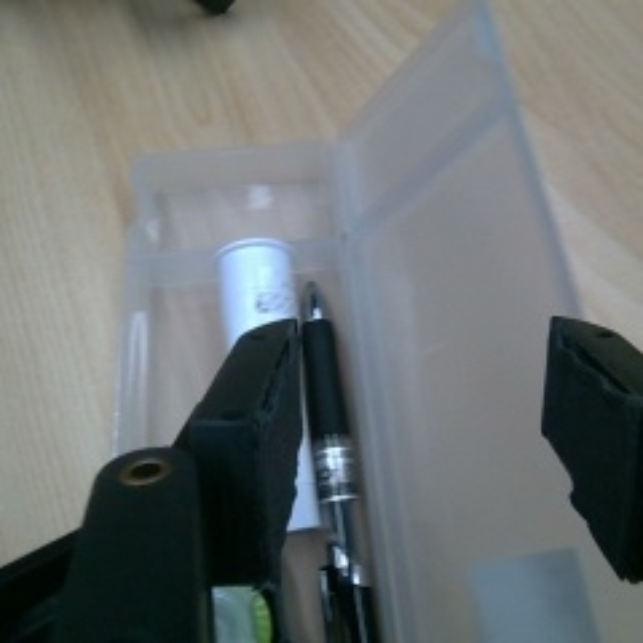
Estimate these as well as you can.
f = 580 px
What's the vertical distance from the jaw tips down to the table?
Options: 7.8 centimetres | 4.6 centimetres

7.8 centimetres

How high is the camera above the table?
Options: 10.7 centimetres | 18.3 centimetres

18.3 centimetres

